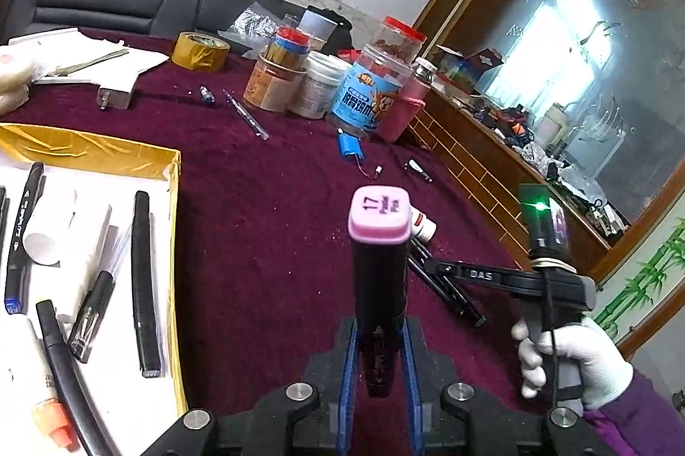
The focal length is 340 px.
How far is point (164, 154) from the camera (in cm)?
24.0
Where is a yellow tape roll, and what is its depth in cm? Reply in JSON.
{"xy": [198, 51], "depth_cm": 47.2}
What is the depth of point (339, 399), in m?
0.08
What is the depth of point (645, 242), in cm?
83.8
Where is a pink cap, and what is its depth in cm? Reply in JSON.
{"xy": [381, 209], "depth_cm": 7.9}
